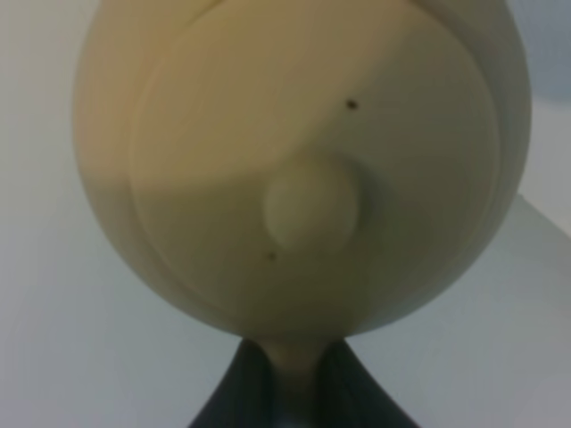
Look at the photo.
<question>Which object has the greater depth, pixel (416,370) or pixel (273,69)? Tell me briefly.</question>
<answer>Pixel (416,370), by depth.</answer>
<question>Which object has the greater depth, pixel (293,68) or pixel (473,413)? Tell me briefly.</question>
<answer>Pixel (473,413), by depth.</answer>
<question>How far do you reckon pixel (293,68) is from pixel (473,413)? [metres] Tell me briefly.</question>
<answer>Best guess: 0.242 meters.</answer>
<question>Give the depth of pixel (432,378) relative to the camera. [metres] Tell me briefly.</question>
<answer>It's 0.265 meters away.</answer>
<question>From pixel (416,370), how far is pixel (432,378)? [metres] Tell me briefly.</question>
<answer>0.010 meters</answer>
